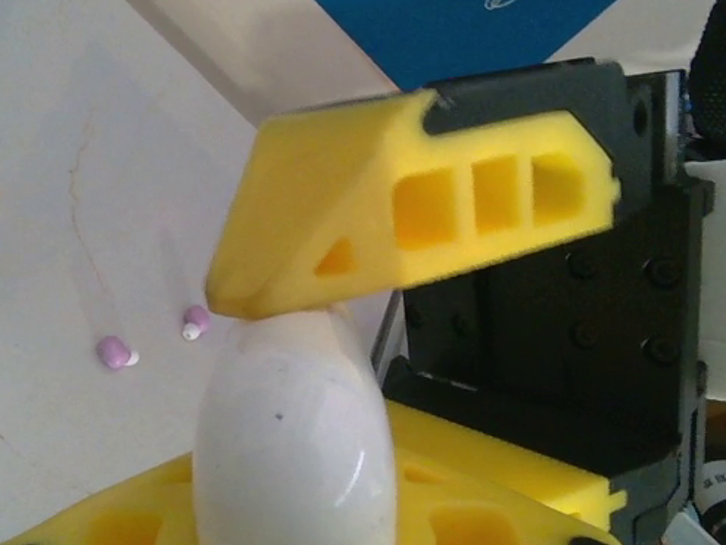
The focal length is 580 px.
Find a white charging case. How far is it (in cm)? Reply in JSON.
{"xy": [292, 472], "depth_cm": 5.5}
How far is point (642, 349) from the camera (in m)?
0.12
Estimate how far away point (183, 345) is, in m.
0.42
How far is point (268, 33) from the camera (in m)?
0.68
